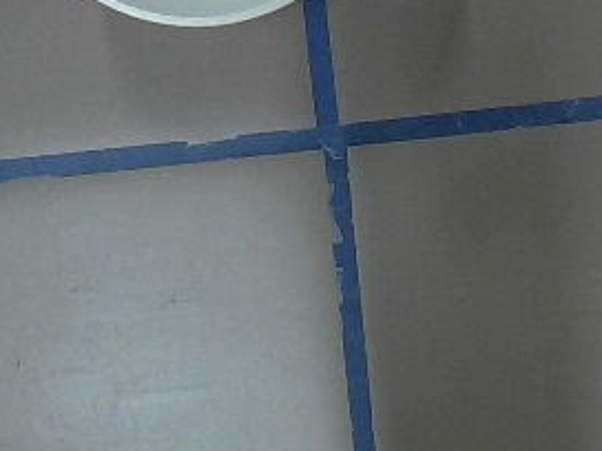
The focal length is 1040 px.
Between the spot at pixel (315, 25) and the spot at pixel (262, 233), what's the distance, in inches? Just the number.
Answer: 3.6
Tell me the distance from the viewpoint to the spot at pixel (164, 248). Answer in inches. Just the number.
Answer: 18.1
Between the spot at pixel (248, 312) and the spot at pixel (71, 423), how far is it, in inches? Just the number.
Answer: 3.8
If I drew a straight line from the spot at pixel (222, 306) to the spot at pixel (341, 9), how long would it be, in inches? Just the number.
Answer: 5.4
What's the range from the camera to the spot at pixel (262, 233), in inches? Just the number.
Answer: 18.0
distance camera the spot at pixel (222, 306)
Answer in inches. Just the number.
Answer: 18.2
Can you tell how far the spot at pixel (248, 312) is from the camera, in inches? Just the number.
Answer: 18.2
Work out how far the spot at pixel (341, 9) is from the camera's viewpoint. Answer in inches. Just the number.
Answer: 17.5
